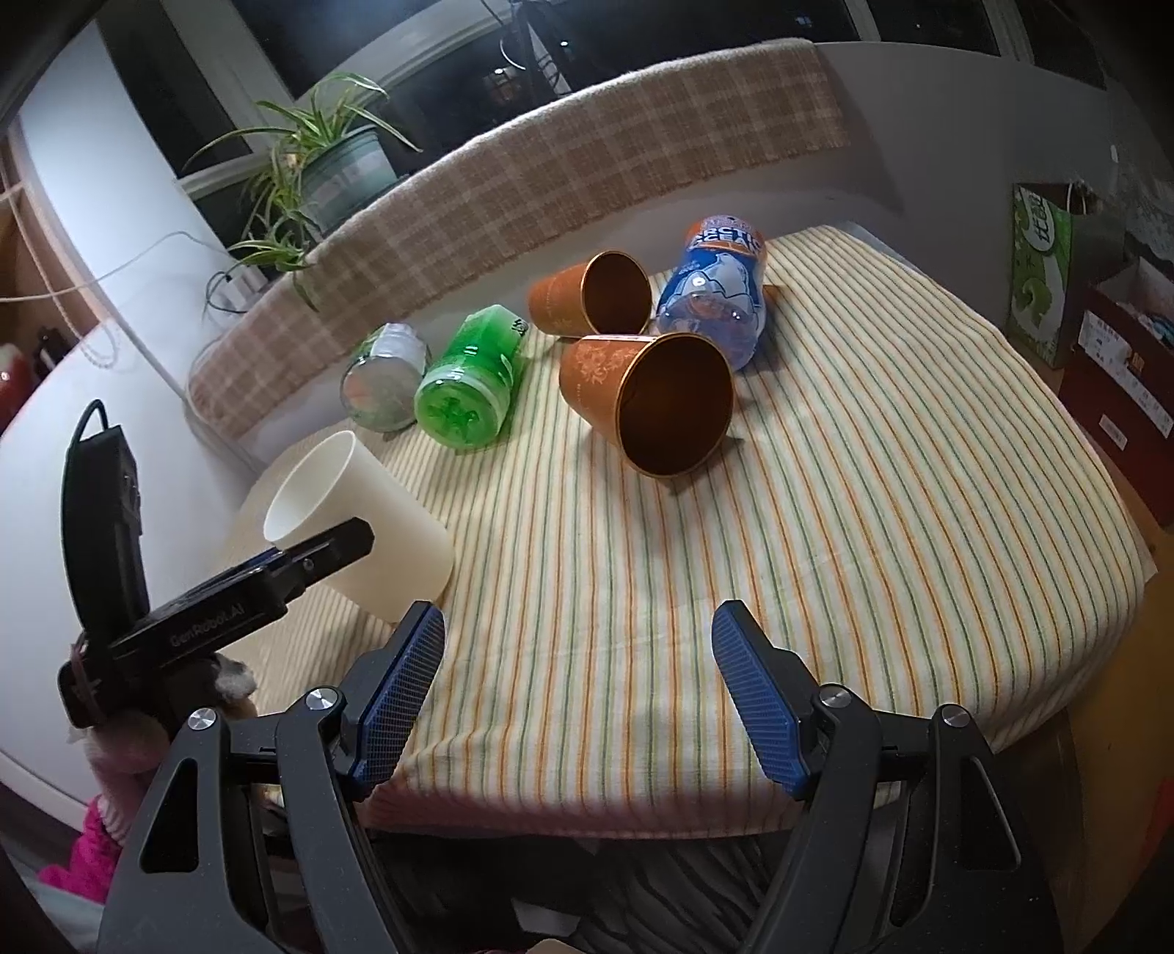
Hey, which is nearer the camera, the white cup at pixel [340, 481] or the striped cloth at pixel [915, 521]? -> Of the striped cloth at pixel [915, 521] and the white cup at pixel [340, 481], the one nearer the lens is the striped cloth.
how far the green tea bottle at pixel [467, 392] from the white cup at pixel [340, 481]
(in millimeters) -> The distance from the green tea bottle at pixel [467, 392] to the white cup at pixel [340, 481] is 125 mm.
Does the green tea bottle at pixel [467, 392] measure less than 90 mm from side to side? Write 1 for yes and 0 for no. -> 1
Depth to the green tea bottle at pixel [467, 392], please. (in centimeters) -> The green tea bottle at pixel [467, 392] has a depth from the camera of 29.2 cm.
